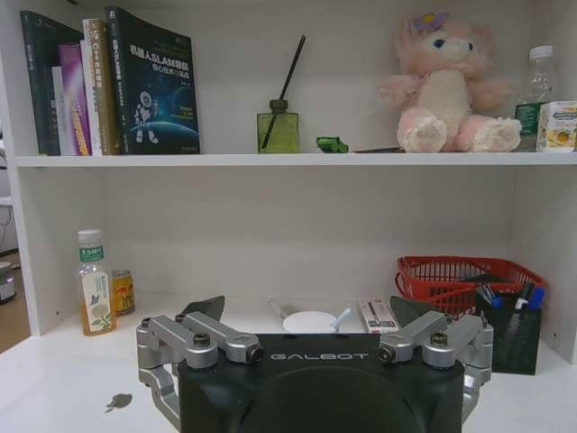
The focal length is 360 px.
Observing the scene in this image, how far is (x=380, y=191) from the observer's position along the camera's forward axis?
0.800 m

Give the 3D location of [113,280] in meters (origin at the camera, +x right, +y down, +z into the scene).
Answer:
(-0.378, 0.125, 0.749)

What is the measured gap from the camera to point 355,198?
809mm

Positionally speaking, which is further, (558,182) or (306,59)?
(306,59)

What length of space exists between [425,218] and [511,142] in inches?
10.38

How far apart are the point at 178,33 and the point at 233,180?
0.332 meters

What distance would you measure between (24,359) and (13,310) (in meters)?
2.653

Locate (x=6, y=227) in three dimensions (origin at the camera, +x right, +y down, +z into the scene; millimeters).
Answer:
(-3332, 77, 4114)

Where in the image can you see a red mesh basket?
(464, 280)

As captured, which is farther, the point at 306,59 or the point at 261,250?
the point at 261,250

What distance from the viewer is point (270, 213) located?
2.747 feet

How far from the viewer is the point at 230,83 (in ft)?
2.599

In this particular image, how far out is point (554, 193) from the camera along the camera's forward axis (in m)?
0.632

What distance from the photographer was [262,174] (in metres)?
0.824

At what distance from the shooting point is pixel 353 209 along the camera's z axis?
81.4 cm

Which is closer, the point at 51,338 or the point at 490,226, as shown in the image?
the point at 51,338

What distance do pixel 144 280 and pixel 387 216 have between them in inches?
24.48

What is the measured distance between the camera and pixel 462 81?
0.651 metres
